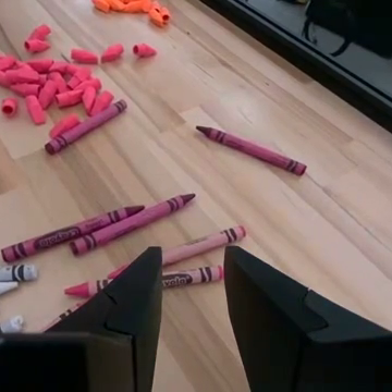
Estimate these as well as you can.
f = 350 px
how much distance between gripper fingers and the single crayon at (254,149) 18.7cm
